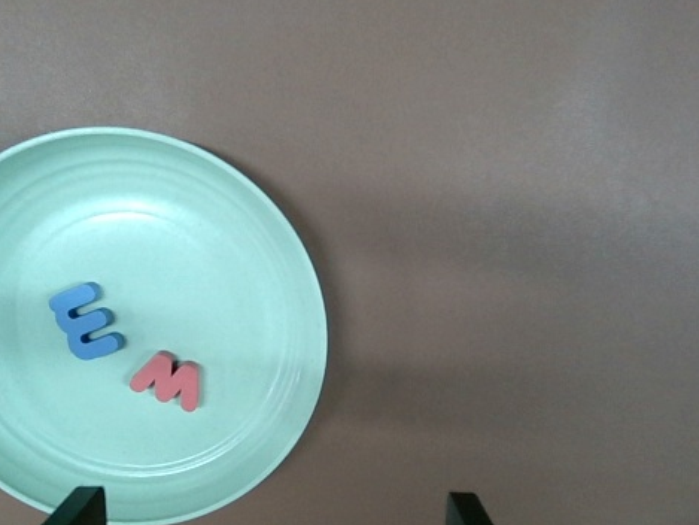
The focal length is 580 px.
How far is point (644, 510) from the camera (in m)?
0.347
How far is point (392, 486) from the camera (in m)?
0.333
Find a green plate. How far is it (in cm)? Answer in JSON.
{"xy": [264, 222], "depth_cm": 27.7}
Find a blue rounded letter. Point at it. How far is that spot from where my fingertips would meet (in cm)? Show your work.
Where the fingertips would meet: at (276, 520), depth ≈ 16.4 cm
Blue rounded letter: at (87, 322), depth ≈ 29.0 cm
Forward = object depth - fingertip depth = 29.0 - 16.4 = 12.6 cm
Right of the fingertips ≈ -10.3 cm
Down from the fingertips ≈ -5.2 cm
Straight-line distance = sqrt(forward^2 + right^2 + down^2) = sqrt(12.6^2 + (-10.3)^2 + (-5.2)^2) = 17.1 cm
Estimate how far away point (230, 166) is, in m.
0.287
